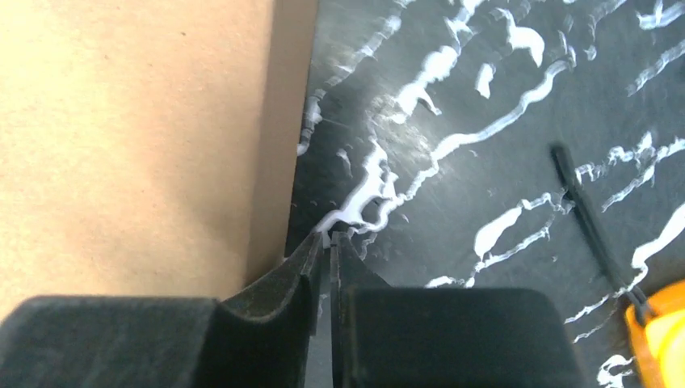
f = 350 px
[request] Is the plain brown cardboard box located at (153, 94) found on the right side of the jaws from the camera's view?
1) Yes 2) No
[reply] 2) No
